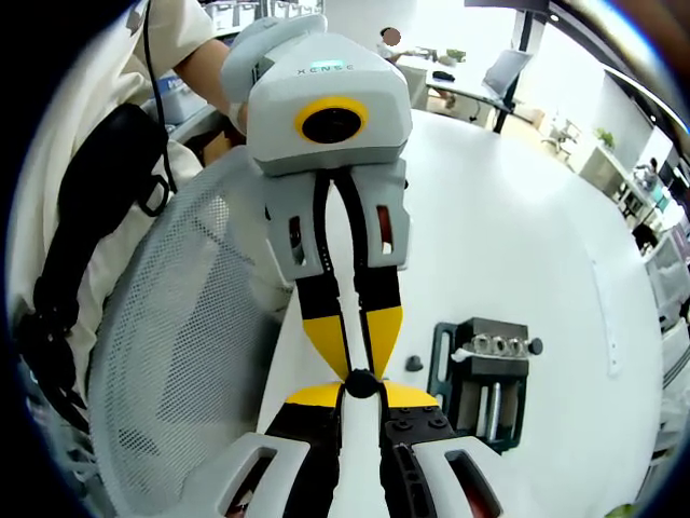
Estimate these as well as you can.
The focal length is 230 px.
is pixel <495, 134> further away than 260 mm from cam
yes

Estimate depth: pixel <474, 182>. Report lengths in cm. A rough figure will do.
39 cm or so.

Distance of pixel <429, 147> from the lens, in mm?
452 mm.

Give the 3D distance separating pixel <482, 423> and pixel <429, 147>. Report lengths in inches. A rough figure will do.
Estimated: 21 in.

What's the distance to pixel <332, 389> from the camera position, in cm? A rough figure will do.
Maybe 10 cm.

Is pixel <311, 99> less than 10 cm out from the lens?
yes

